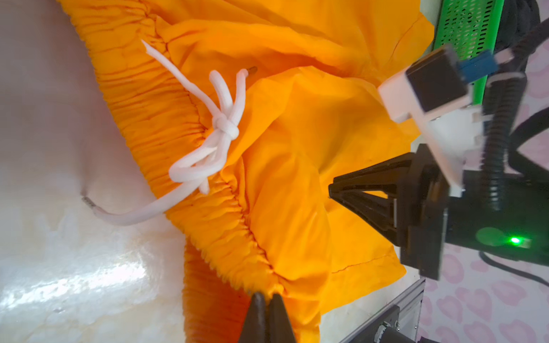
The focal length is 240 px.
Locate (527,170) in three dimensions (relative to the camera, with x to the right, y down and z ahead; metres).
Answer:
(0.153, 0.000, 0.151)

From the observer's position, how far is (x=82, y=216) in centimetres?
14.1

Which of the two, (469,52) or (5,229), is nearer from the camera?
(5,229)

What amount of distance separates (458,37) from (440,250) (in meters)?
0.447

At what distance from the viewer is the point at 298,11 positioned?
8.61 inches

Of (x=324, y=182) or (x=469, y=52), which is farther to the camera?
(x=469, y=52)

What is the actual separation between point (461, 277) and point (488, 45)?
0.543 m

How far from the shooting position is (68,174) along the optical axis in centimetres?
13.4

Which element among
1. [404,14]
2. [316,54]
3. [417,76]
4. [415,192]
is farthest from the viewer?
[404,14]

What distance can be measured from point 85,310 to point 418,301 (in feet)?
2.600

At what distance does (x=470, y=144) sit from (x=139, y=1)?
21.0cm

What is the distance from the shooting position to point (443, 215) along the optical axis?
14.9 cm

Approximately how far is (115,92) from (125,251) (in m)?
0.098

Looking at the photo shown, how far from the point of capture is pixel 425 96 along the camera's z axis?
149 millimetres

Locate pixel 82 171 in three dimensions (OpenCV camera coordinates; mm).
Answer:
(-114, 0, 138)

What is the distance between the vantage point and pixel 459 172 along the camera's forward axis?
15.5 centimetres

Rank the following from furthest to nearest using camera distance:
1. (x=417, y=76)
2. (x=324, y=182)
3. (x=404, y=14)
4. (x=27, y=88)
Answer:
(x=404, y=14) > (x=324, y=182) > (x=417, y=76) > (x=27, y=88)

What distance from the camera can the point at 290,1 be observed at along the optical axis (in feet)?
0.696

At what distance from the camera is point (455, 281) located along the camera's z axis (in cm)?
66.5

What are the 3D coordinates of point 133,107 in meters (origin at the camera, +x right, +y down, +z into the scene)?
(-0.076, -0.032, 0.126)

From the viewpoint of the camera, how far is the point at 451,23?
1.478ft

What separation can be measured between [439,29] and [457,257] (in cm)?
53.3
